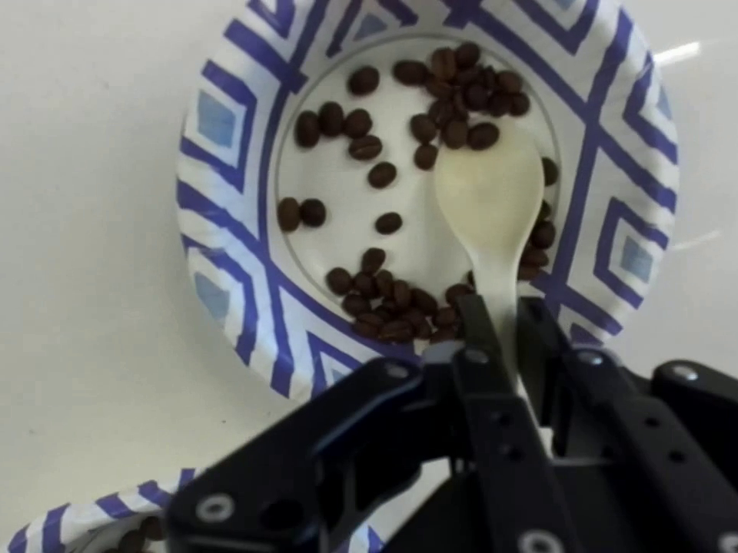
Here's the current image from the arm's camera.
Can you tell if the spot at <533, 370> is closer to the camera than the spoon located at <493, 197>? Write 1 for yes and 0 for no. 1
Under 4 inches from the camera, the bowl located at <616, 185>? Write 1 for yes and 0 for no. 0
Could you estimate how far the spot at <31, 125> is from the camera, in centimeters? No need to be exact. about 18 centimeters
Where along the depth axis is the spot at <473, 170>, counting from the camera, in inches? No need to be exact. about 7 inches
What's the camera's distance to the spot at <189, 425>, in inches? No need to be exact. about 8 inches
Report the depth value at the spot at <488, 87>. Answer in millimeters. about 184 millimeters
